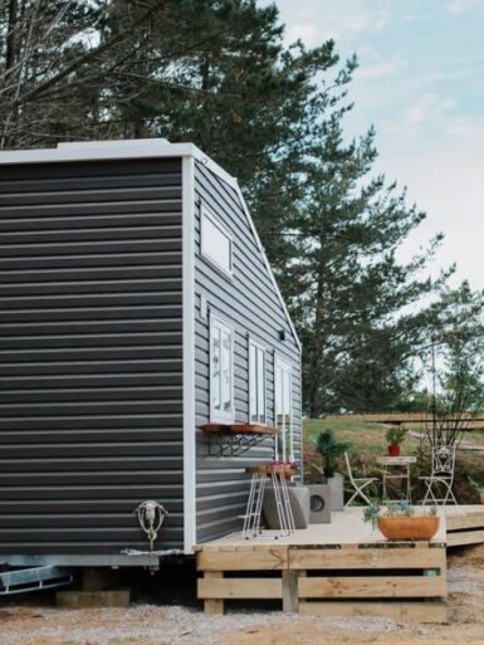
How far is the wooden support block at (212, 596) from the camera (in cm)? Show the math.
Opposite edges: (209, 572), (212, 615)
True span ≈ 30.2 cm
Apparent span = √((212 - 209)² + (615 - 572)²) = 43 px
Focal length ≈ 1210 px
Distance = focal length · true span / apparent span = 1210 · 30.2 / 43 = 849.8 cm
